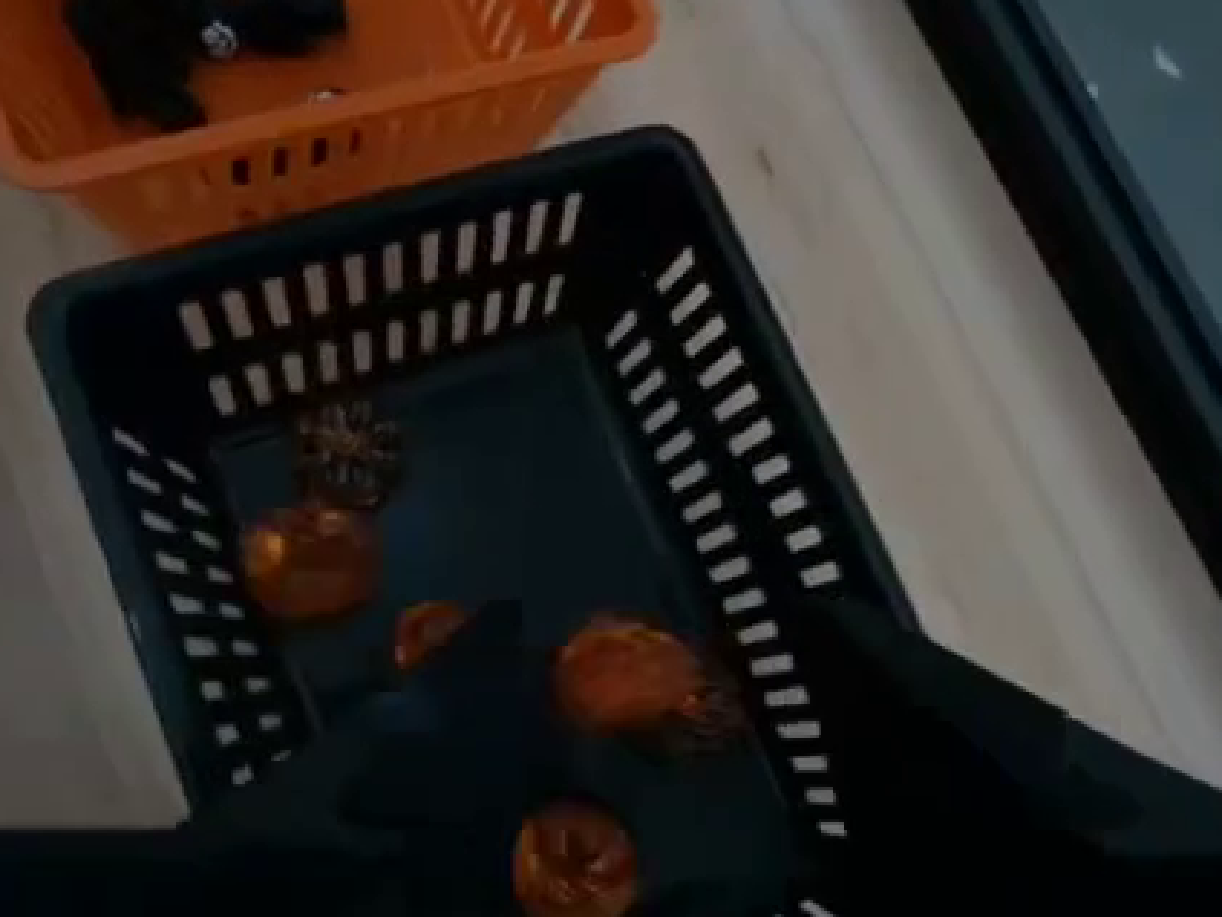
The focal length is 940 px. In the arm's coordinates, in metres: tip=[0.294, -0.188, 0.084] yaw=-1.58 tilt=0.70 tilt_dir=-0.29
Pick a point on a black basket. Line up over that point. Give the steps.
Black basket: at (525, 295)
Going straight down, the gripper lands at: (524, 700)
Error right in the image ≈ -0.007 m
Error up in the image ≈ 0.079 m
Image right, in the arm's axes = (cos(yaw), sin(yaw)) = (cos(-1.58), sin(-1.58)) = (-0.009, -1.000)
Image up, in the arm's axes = (-sin(yaw), cos(yaw)) = (1.000, -0.009)
Move = error right × image right + error up × image up = -0.007 × (-0.009, -1.000) + 0.079 × (1.000, -0.009) = (0.079, 0.006) m
Target = tip + move = (0.294, -0.188) + (0.079, 0.006) = (0.373, -0.182) m
Distance to move = √(0.079² + 0.006²) = 0.079 m
Lined up to begin with (within 0.02 m)? 0.079 ≥ 0.02, so no
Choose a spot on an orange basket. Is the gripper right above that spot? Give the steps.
Orange basket: at (488, 30)
Going straight down, the gripper lands at: (524, 700)
Error right in the image ≈ -0.015 m
Error up in the image ≈ 0.153 m
Image right, in the arm's axes = (cos(yaw), sin(yaw)) = (cos(-1.58), sin(-1.58)) = (-0.009, -1.000)
Image up, in the arm's axes = (-sin(yaw), cos(yaw)) = (1.000, -0.009)
Move = error right × image right + error up × image up = -0.015 × (-0.009, -1.000) + 0.153 × (1.000, -0.009) = (0.153, 0.014) m
Target = tip + move = (0.294, -0.188) + (0.153, 0.014) = (0.447, -0.174) m
Distance to move = √(0.153² + 0.014²) = 0.154 m
Lined up (within 0.02 m)? 0.154 ≥ 0.02, so no
